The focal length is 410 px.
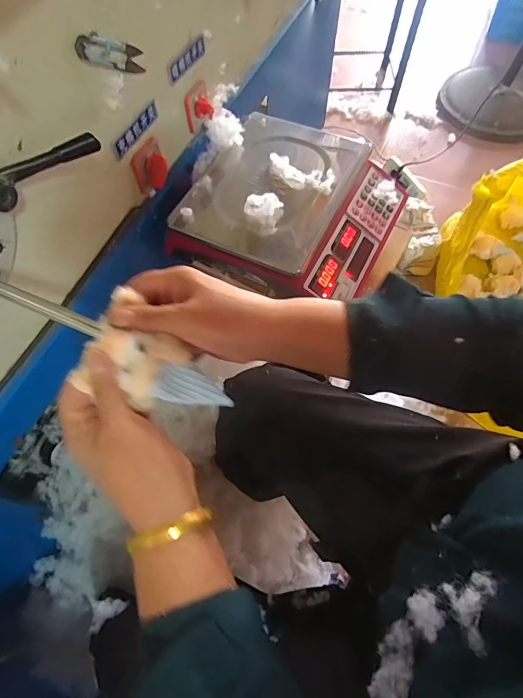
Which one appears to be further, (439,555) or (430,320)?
(430,320)

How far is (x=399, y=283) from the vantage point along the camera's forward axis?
13.02 inches

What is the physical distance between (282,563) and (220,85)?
86.1cm

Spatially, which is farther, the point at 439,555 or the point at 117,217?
the point at 117,217

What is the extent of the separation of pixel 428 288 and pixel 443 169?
1.609 ft

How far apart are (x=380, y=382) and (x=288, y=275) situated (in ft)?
0.930

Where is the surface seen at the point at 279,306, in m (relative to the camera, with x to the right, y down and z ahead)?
(0.013, -0.031, 0.299)

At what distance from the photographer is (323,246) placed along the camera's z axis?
2.062ft

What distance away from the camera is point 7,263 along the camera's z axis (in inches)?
17.08

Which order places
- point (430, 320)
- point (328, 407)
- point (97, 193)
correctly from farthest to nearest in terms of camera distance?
point (97, 193) → point (328, 407) → point (430, 320)

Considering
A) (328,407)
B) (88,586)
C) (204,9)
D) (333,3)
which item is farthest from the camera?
(333,3)

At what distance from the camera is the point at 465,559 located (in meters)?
0.231

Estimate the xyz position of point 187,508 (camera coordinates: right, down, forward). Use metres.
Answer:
(-0.049, 0.107, 0.274)

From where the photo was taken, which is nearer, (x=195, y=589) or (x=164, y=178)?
(x=195, y=589)

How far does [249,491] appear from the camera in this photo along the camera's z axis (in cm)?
57.2

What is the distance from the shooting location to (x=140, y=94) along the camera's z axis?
582 mm

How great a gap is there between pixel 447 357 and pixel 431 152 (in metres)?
1.445

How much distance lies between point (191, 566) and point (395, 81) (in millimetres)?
1835

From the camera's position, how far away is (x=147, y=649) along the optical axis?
0.234 metres

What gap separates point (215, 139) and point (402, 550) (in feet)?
2.111

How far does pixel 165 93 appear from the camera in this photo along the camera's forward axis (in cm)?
64.1

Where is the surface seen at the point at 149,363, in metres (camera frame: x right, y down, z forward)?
(-0.077, 0.010, 0.283)

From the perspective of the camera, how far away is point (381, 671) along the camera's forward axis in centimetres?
25.5
